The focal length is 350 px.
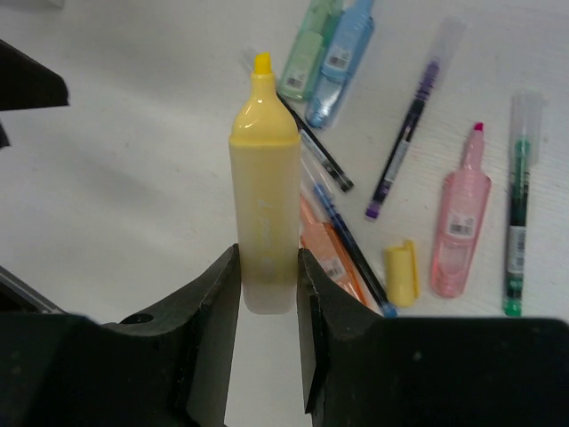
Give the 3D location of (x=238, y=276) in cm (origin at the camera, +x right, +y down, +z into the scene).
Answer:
(-1.7, 2.1, 13.0)

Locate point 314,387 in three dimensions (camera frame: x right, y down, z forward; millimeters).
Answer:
(6, 33, 67)

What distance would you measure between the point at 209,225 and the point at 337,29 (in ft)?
0.614

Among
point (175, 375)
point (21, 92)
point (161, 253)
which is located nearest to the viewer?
point (175, 375)

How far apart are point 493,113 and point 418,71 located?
0.057m

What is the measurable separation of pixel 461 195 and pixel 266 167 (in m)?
0.160

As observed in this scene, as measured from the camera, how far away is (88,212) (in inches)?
14.48

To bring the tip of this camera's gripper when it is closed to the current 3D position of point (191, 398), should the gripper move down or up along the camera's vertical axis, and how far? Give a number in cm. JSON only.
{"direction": "down", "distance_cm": 1.9}

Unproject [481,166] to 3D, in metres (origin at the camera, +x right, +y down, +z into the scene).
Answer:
(0.130, -0.034, 0.229)

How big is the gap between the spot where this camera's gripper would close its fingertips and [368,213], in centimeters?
12.5

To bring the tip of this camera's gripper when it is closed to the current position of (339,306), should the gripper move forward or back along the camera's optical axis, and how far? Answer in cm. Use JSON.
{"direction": "back", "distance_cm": 6.4}

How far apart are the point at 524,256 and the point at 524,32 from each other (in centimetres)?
14.1

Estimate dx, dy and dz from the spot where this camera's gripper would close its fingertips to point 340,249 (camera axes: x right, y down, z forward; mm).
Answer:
(48, 6, 112)

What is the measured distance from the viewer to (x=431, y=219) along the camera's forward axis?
24.3 cm

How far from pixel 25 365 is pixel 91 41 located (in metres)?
0.415

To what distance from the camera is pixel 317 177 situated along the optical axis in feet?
0.885

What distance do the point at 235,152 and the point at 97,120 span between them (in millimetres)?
308

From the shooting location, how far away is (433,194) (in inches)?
9.51

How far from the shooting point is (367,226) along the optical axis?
10.22 inches

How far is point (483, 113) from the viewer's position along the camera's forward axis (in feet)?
0.746

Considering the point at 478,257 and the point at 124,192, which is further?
the point at 124,192

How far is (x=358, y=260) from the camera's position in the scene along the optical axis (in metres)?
0.257

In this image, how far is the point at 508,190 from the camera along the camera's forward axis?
22.4 centimetres

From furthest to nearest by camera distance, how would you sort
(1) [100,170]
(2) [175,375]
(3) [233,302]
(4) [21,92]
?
(1) [100,170]
(4) [21,92]
(3) [233,302]
(2) [175,375]

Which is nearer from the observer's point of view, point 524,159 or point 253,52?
point 524,159

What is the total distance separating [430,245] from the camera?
0.801ft

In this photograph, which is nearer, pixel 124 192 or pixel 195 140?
pixel 195 140
